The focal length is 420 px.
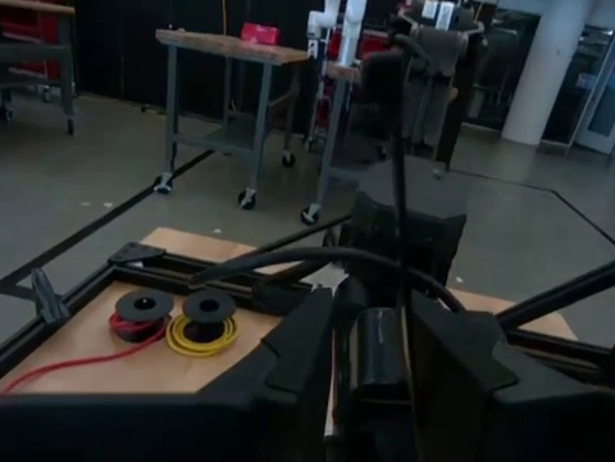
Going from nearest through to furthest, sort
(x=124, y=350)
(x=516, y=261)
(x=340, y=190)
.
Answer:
(x=124, y=350)
(x=516, y=261)
(x=340, y=190)

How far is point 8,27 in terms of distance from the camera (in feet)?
11.25

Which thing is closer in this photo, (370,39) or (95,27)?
(370,39)

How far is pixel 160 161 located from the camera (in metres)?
3.31

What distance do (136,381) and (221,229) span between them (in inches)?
79.81

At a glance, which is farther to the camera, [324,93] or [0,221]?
[324,93]

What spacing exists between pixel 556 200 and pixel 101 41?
4.93 meters

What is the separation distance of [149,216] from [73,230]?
15.69 inches

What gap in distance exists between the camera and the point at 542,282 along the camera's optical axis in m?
2.49

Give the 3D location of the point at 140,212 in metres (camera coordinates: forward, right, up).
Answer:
(2.496, -0.977, 0.109)

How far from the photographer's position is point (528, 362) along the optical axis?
6.4 cm

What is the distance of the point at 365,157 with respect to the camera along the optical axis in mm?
2996

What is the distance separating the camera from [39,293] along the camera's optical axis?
51.0 centimetres

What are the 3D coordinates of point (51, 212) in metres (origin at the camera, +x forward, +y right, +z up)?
(2.343, -1.394, 0.101)

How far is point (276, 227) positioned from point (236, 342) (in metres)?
2.05

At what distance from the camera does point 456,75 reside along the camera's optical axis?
0.34 m

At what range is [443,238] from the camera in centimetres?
22.6
